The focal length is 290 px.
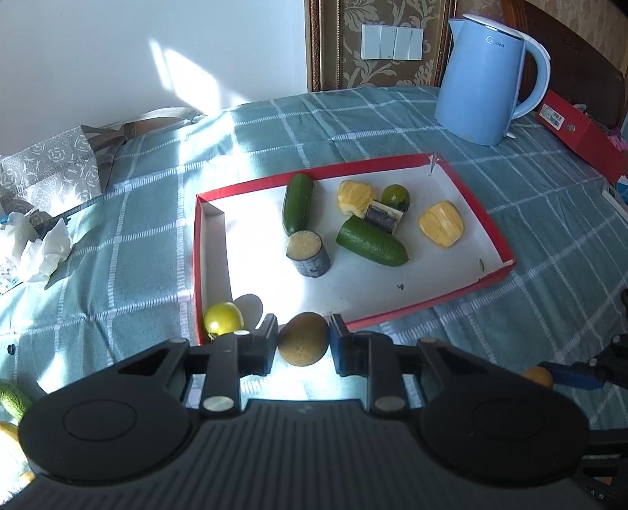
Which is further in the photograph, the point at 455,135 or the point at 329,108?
the point at 329,108

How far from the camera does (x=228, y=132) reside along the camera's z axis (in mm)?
459

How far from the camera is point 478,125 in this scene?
0.423 meters

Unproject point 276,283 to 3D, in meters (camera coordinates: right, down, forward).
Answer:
(-0.026, 0.033, 0.281)

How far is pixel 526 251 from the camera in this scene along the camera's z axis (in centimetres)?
29.7

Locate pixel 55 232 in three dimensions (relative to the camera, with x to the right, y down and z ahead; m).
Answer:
(-0.318, -0.021, 0.273)

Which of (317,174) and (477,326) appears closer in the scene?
(477,326)

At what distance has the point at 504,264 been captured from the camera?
0.261 metres

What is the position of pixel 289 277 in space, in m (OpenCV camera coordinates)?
(-0.014, 0.028, 0.284)

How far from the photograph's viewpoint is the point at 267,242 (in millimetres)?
311

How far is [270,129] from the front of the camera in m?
0.460

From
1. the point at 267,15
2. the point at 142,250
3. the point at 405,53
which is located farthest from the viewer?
the point at 405,53

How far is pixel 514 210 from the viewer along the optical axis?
33.8cm

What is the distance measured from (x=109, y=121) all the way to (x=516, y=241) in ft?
2.787

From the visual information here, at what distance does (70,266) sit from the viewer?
0.985ft

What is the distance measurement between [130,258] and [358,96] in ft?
1.680

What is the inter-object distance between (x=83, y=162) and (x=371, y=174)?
429 millimetres

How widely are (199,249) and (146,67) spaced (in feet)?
1.732

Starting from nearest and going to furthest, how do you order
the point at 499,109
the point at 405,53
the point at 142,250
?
1. the point at 142,250
2. the point at 499,109
3. the point at 405,53

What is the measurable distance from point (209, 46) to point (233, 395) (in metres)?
0.691

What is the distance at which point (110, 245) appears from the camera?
0.317 m

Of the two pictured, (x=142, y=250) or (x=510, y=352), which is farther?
(x=142, y=250)

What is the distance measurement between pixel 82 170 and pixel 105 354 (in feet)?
0.956
